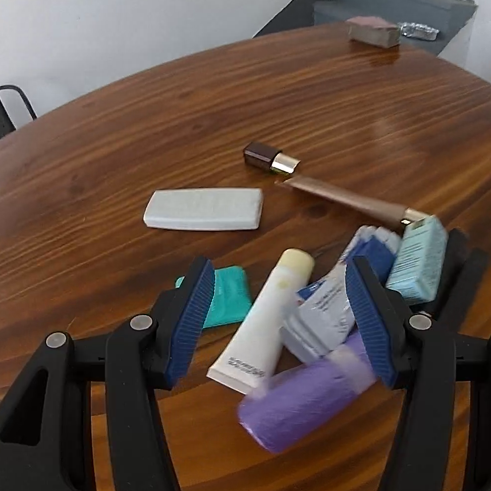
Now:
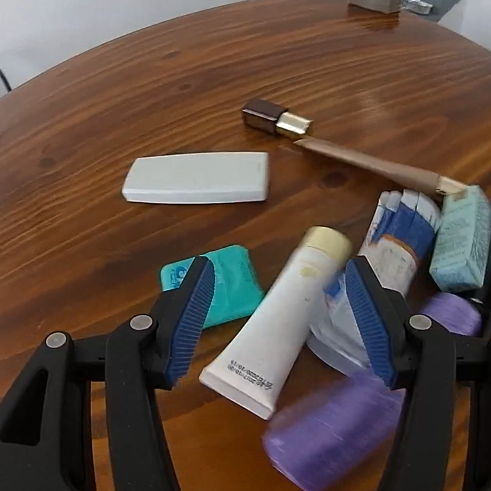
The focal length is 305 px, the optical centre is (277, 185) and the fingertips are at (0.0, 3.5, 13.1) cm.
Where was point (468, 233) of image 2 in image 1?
[421, 255]
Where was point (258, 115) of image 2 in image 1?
[256, 156]
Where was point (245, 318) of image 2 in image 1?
[237, 323]
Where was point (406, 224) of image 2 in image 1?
[374, 249]
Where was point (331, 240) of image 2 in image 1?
[300, 260]
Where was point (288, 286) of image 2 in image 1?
[269, 296]
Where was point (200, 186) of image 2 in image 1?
[206, 216]
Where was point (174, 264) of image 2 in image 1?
[184, 277]
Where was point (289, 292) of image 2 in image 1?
[270, 300]
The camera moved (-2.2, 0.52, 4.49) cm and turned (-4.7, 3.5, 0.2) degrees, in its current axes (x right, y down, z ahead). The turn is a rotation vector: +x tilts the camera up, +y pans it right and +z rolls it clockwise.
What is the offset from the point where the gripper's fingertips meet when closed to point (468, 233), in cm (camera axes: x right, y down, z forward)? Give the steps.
Match in image 1: (421, 255)
Lens distortion: too large to triangulate
Depth ≈ 13.7 cm
Right of the camera ≈ 10.2 cm
Down from the camera ≈ 2.5 cm
From the fingertips = (right, down, depth) − fingertips = (10.2, 2.5, 13.7) − (0.0, 3.5, 13.1) = (10.2, -1.0, 0.6) cm
Between the fingers? no
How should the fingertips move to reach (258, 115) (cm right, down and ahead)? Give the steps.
Match in image 1: (256, 156)
Lens distortion: small
Corrected for the turn = (256, 156) rotated by (4.7, -3.5, -0.2) degrees = (237, 130)
Parallax in x = 237 − 258 = -21 px
Pixels from centre = 237 − 277 = -40 px
Depth = (focal length × move right − pixels from centre × move ahead) / parallax = (305 × (-2.2) − (-40) × 4.49) / (-21) = (-671 − (-179.6)) / (-21) = -491.4 / (-21) = 23.4 cm
Right of the camera = (x − centre x) × depth / focal length = (258 − 277) × 23.4 / 305 = -1.5 cm
Down from the camera = (y − centre y) × depth / focal length = (115 − 185) × 23.4 / 305 = -5.4 cm
From the fingertips = (right, down, depth) − fingertips = (-1.5, -5.4, 23.4) − (0.0, 3.5, 13.1) = (-1.5, -8.9, 10.3) cm
Between the fingers? no
